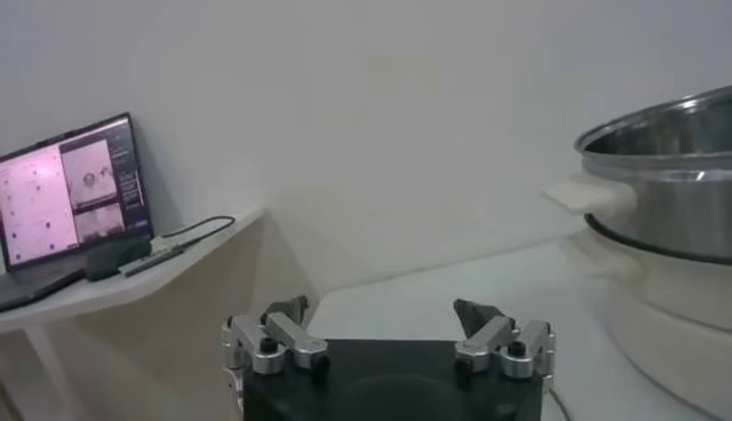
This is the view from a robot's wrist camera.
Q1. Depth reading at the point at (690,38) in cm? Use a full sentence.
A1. The point at (690,38) sits 57.4cm from the camera.

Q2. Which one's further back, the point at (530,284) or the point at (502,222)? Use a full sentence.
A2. Between the point at (530,284) and the point at (502,222), the more distant from the lens is the point at (502,222).

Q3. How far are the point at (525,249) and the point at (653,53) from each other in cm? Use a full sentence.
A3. The point at (525,249) and the point at (653,53) are 36.8cm apart.

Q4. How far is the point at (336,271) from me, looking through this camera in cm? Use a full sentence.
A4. The image puts the point at (336,271) at a depth of 76.8cm.

